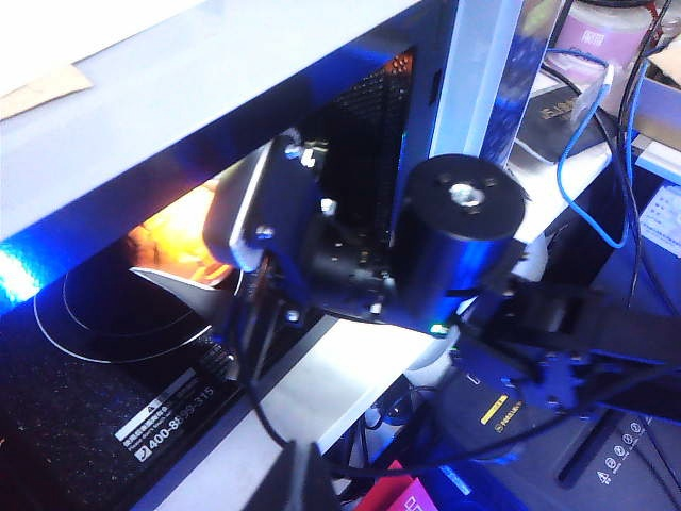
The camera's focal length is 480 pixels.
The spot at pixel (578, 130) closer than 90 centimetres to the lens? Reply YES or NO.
YES

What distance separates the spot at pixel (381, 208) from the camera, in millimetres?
The depth is 366 millimetres.

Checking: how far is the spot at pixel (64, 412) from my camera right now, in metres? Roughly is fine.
Roughly 0.31 metres from the viewpoint.

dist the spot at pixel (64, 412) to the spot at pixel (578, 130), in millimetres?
507 millimetres

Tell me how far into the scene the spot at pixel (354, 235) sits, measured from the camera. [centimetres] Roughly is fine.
29 centimetres from the camera.

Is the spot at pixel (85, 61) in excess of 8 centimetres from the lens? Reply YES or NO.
YES

